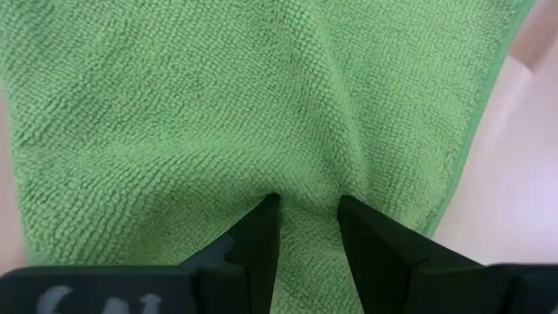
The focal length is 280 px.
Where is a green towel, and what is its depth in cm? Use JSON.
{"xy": [307, 174], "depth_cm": 11.0}
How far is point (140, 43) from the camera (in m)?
0.102
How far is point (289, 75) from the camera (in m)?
0.112
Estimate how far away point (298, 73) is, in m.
0.112
